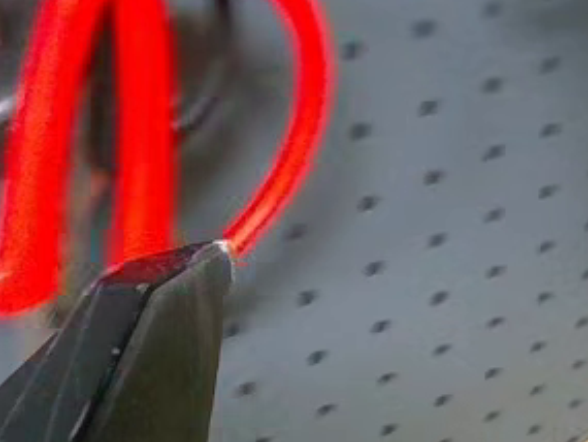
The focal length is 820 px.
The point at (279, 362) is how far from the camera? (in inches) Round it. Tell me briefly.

The range from the camera to the point at (279, 362) is 10 inches.

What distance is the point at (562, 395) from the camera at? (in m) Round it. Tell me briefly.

The range from the camera to the point at (562, 395) is 0.34 meters.

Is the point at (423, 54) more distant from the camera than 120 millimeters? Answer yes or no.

yes

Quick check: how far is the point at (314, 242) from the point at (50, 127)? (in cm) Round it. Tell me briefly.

The distance from the point at (314, 242) to the point at (50, 127) is 10 centimeters.

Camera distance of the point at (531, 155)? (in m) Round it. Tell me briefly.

The point at (531, 155) appears at a camera distance of 0.27 meters.

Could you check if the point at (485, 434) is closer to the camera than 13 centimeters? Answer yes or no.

no

